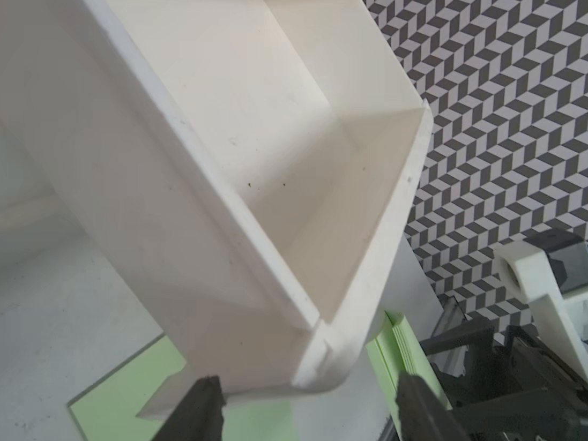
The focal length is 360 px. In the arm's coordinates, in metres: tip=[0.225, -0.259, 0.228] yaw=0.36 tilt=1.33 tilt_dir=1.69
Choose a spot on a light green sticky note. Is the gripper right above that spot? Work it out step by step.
Light green sticky note: pixel (259, 431)
Spot straight below the gripper: (293, 381)
Offset right in the picture ≈ 0.163 m (measured in the arm's xy plane; from this camera angle, the point appears left of the landing spot)
Offset up in the picture ≈ 0.039 m (measured in the arm's xy plane; from this camera angle, the point appears below the landing spot)
Picture right, in the arm's axes = (cos(yaw), sin(yaw)) = (cos(0.36), sin(0.36)) = (0.936, 0.352)
Picture up, in the arm's axes = (-sin(yaw), cos(yaw)) = (-0.352, 0.936)
Move = offset right × picture right + offset up × picture up = 0.163 × (0.936, 0.352) + 0.039 × (-0.352, 0.936) = (0.139, 0.094) m
New position = tip + move = (0.225, -0.259) + (0.139, 0.094) = (0.364, -0.165) m
Distance to move = √(0.139² + 0.094²) = 0.168 m
Lined up (within 0.02 m)? 0.168 ≥ 0.02, so no
